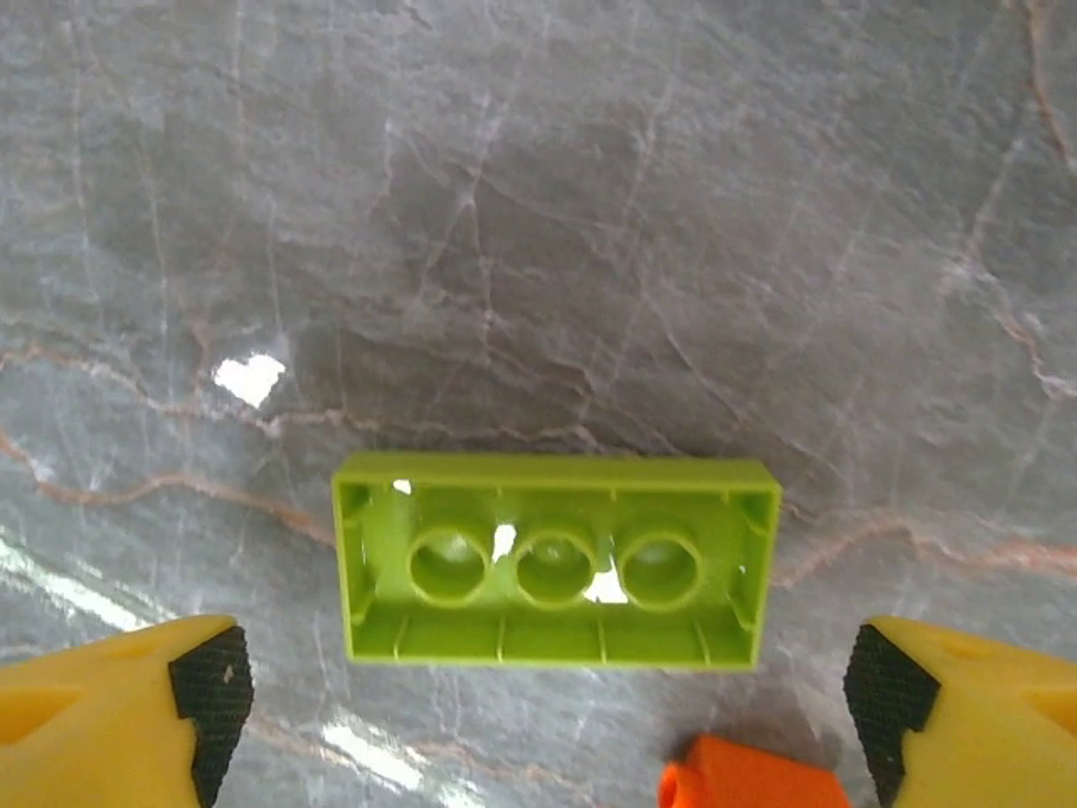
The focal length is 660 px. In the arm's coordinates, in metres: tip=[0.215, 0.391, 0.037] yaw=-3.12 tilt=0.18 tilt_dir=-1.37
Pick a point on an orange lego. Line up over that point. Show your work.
Orange lego: at (741, 783)
Spot straight below the gripper: (549, 610)
Gap right in the image ≈ 0.034 m
Gap up in the image ≈ -0.038 m
Image right, in the arm's axes = (cos(yaw), sin(yaw)) = (cos(-3.12), sin(-3.12)) = (-1.000, -0.022)
Image up, in the arm's axes = (-sin(yaw), cos(yaw)) = (0.022, -1.000)
Move = gap right × image right + gap up × image up = 0.034 × (-1.000, -0.022) + (-0.038) × (0.022, -1.000) = (-0.035, 0.037) m
New position = tip + move = (0.215, 0.391) + (-0.035, 0.037) = (0.180, 0.428) m
Distance to move = √((-0.035)² + 0.037²) = 0.051 m
Already lined up (within 0.02 m)? 0.051 ≥ 0.02, so no
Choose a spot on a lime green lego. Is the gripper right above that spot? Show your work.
Lime green lego: at (556, 569)
Spot straight below the gripper: (549, 610)
Gap right in the image ≈ 0.001 m
Gap up in the image ≈ 0.005 m
Image right, in the arm's axes = (cos(yaw), sin(yaw)) = (cos(-3.12), sin(-3.12)) = (-1.000, -0.022)
Image up, in the arm's axes = (-sin(yaw), cos(yaw)) = (0.022, -1.000)
Move = gap right × image right + gap up × image up = 0.001 × (-1.000, -0.022) + 0.005 × (0.022, -1.000) = (-0.001, -0.005) m
New position = tip + move = (0.215, 0.391) + (-0.001, -0.005) = (0.214, 0.386) m
Distance to move = √((-0.001)² + (-0.005)²) = 0.005 m
Lined up (within 0.02 m)? 0.005 < 0.02, so yes
